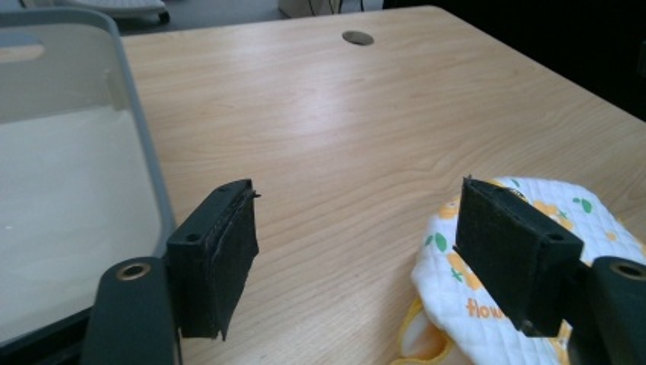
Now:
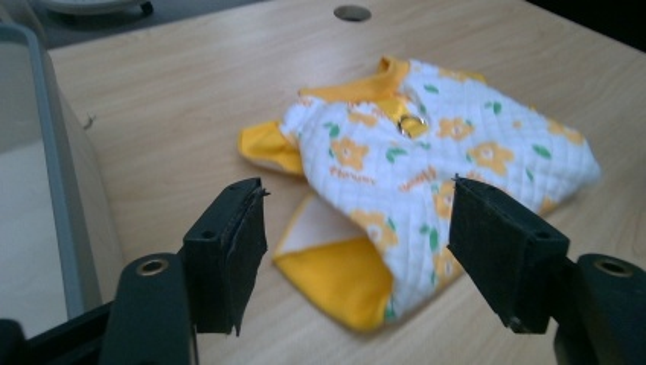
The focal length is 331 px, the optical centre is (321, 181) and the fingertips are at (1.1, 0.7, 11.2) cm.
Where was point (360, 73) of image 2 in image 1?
[360, 86]
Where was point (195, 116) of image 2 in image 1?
[220, 103]
